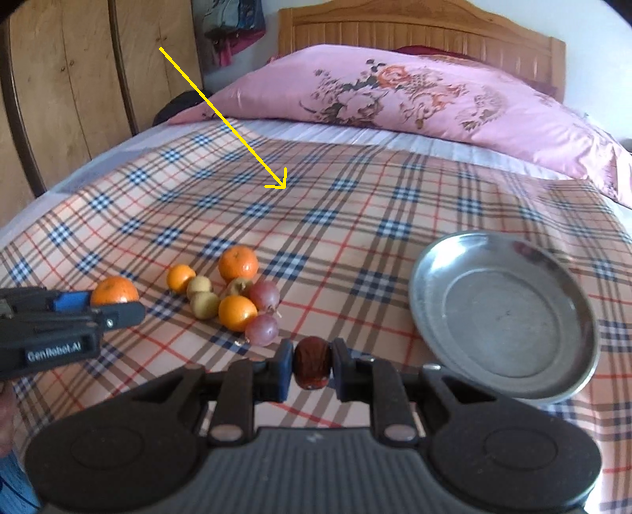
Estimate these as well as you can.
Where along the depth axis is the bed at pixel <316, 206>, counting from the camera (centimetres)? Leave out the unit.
41.2
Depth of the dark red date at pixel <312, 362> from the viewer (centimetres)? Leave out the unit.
12.5
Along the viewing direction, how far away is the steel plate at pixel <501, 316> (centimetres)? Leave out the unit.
24.8
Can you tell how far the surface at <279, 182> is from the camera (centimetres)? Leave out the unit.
49.1
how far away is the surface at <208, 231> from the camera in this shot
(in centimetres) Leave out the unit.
38.9
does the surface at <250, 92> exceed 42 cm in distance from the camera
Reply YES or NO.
YES
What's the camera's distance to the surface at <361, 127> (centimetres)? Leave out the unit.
74.5
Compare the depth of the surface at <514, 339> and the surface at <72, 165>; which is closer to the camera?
surface at <514, 339>
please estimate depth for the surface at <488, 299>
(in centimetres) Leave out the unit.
26.5
